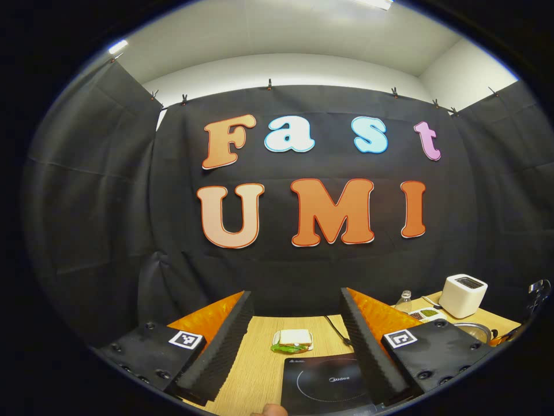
distance from camera to the point at 253,96?
(A) 38.4 cm
(B) 78.4 cm
Answer: B
I'd like the distance from the camera to the point at 232,204.
(A) 123.8 cm
(B) 42.4 cm
(C) 72.5 cm
Answer: C
Depth reading at the point at 258,91?
(A) 45.3 cm
(B) 78.6 cm
Answer: B
Which would the camera see as farther away: the point at 180,88 or the point at 150,293?
(A) the point at 180,88
(B) the point at 150,293
Answer: A
Checking: how far is the point at 328,293 from my camera right now?
(A) 104.6 cm
(B) 164.6 cm
(C) 66.5 cm
Answer: C
Between the point at 253,96 and the point at 258,91, what's the distance?
(A) 4.5 cm
(B) 7.5 cm
Answer: A
Please report the distance between the lens and the point at 269,273.
(A) 68.8 cm
(B) 20.5 cm
(C) 37.5 cm
Answer: A
